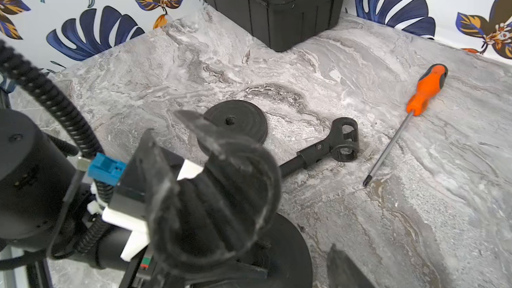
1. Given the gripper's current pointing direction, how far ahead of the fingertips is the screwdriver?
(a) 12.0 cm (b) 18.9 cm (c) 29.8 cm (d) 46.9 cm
(c) 29.8 cm
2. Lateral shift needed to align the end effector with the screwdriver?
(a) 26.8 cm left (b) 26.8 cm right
(b) 26.8 cm right
